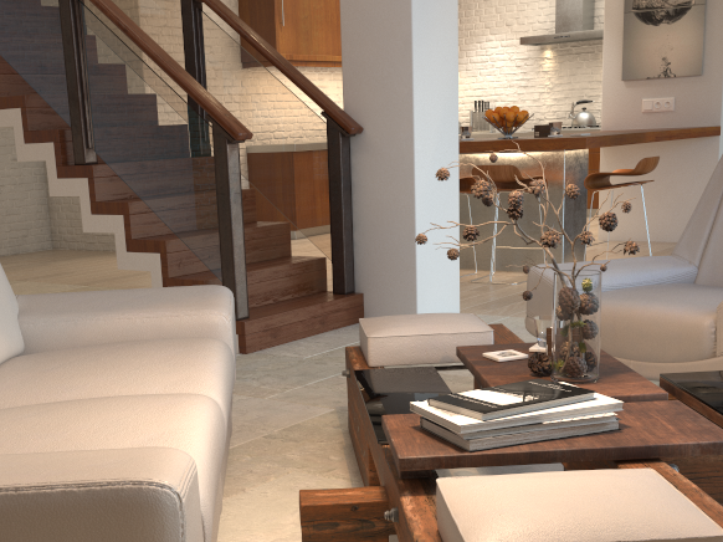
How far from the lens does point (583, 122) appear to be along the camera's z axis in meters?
12.1

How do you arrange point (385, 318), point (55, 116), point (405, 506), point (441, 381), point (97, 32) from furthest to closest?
1. point (55, 116)
2. point (97, 32)
3. point (385, 318)
4. point (441, 381)
5. point (405, 506)

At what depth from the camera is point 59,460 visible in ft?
6.06

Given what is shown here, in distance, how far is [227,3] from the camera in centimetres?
1085

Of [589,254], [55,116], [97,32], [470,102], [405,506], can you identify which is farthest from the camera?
[470,102]

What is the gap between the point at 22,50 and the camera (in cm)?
601

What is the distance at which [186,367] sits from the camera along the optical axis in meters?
2.95

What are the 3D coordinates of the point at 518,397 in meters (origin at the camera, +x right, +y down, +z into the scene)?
(0.34, 0.27, 2.35)

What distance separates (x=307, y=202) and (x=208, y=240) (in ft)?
2.97

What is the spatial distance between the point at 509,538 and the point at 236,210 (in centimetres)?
376

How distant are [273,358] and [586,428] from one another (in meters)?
2.97

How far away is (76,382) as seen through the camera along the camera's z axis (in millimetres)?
2870

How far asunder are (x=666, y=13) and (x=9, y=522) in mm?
8464

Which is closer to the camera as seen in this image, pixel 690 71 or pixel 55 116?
pixel 55 116

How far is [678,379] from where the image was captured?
9.74ft

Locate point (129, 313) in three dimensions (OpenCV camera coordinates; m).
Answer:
(-0.77, 0.14, 3.56)

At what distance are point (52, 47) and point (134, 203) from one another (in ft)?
3.16

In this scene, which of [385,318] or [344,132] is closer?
[385,318]

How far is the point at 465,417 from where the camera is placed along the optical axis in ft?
7.45

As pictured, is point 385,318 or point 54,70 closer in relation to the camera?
point 385,318

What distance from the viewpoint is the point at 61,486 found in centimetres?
164

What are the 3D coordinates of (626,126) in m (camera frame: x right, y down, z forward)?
(2.20, -1.17, 9.49)

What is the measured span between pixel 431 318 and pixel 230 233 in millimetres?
1889
